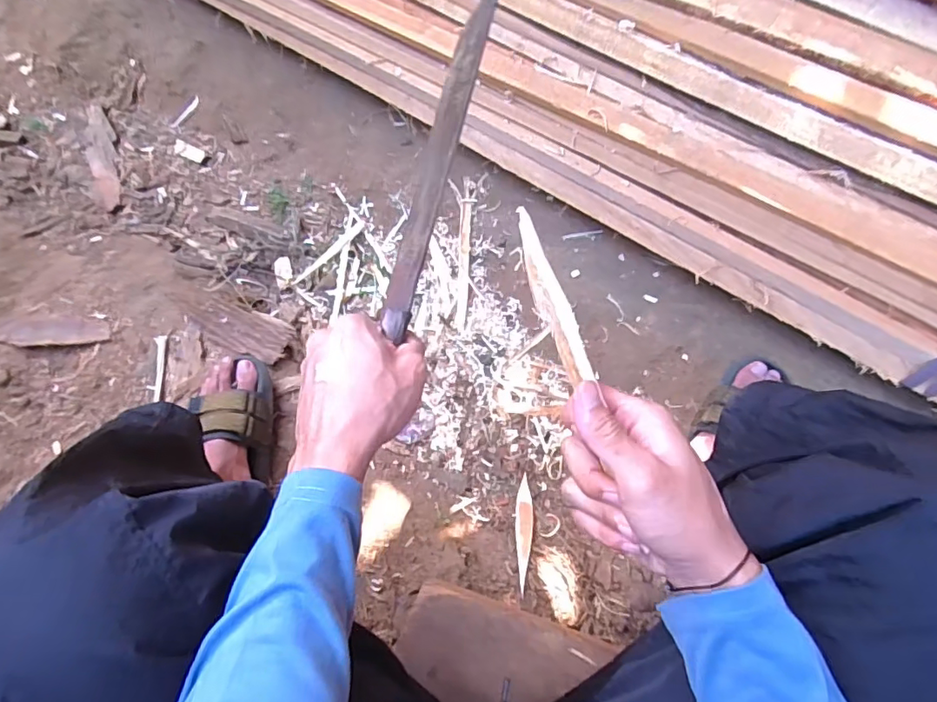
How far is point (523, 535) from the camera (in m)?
0.765
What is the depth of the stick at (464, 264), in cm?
87.5
